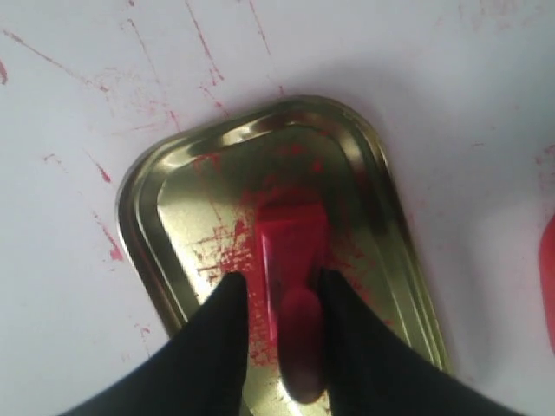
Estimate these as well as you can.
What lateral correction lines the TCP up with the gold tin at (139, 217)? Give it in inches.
Left by 1.8in.
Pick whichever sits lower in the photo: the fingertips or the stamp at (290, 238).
The fingertips.
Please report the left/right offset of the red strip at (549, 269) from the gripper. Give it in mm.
Right by 87mm.
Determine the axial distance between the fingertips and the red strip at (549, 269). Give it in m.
About 0.020m.
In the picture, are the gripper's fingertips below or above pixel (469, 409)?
Above.
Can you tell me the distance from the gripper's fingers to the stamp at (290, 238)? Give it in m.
About 0.018m.
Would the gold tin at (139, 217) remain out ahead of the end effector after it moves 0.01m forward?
Yes.
